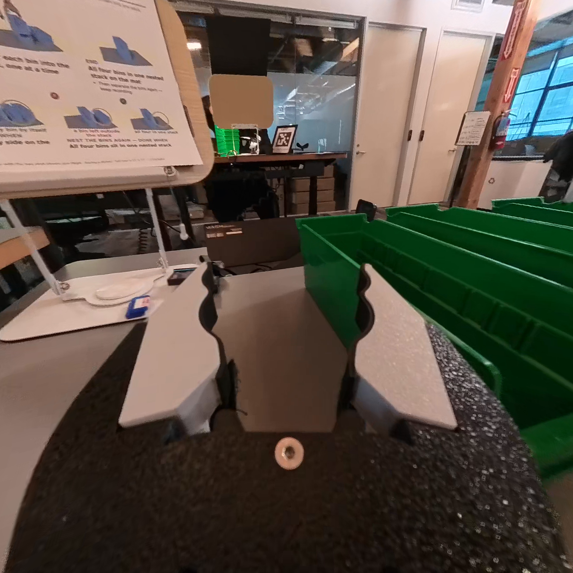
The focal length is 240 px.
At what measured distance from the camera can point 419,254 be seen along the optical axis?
24.9 centimetres

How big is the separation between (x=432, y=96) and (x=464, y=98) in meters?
0.681

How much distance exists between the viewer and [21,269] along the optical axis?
1.931 metres

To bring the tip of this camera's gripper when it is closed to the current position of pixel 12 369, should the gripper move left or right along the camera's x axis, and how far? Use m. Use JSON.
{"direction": "left", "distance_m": 0.268}

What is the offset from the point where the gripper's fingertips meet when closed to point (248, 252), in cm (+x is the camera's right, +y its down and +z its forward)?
(-8.1, -5.7, 36.1)

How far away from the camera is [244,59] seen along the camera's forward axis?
1.196m

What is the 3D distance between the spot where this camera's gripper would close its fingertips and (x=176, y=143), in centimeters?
28.5

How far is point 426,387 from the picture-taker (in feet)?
0.219

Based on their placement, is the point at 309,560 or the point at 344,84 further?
the point at 344,84

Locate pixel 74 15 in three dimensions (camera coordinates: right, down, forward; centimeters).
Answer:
(-23.0, -29.3, 26.1)

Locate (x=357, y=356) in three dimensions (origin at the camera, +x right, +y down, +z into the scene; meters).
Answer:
(0.022, 0.022, 0.076)

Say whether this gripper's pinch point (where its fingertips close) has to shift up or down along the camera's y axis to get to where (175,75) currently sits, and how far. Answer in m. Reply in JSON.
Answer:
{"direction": "up", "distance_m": 0.267}

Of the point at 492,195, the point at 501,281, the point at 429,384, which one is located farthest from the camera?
the point at 492,195

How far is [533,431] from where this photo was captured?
11.5 cm

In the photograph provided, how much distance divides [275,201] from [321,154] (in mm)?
731

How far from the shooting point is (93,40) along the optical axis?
271 mm

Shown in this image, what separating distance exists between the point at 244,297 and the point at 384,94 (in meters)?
4.643

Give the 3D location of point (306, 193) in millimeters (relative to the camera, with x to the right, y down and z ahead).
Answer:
(319, -1524, 3929)

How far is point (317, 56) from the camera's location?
320.1 cm

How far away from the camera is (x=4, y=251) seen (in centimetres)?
35.1

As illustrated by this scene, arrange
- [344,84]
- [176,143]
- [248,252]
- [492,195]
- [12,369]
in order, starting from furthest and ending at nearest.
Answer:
[492,195] → [344,84] → [248,252] → [176,143] → [12,369]

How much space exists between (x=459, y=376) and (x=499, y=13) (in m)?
6.101

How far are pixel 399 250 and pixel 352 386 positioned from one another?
0.244 metres

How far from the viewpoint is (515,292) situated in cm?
16.8

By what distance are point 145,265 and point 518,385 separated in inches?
21.09

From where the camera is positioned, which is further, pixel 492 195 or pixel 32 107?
pixel 492 195

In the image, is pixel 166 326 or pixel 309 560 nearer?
pixel 309 560
